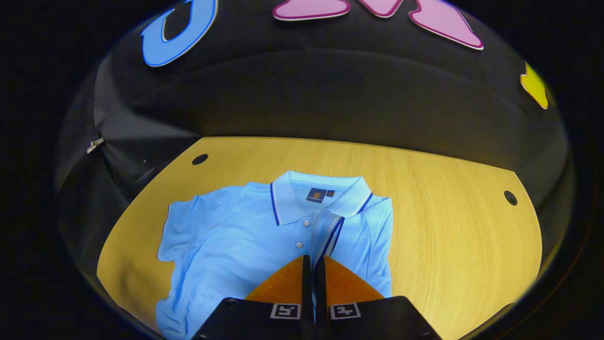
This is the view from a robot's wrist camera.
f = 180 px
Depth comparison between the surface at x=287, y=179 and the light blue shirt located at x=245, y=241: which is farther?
surface at x=287, y=179

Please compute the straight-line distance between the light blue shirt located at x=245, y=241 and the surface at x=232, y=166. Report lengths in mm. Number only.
223

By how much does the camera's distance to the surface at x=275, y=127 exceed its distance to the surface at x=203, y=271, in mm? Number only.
254

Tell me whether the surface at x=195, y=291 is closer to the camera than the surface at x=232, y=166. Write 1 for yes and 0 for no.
1

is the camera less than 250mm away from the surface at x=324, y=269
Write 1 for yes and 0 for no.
1

